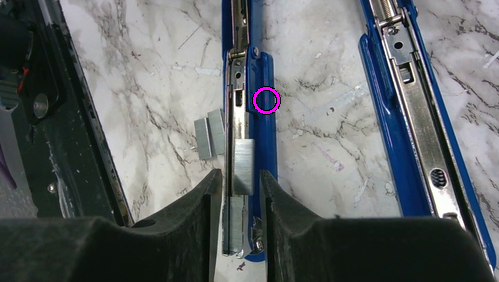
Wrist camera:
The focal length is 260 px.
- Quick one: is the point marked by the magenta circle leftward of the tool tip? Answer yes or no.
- No.
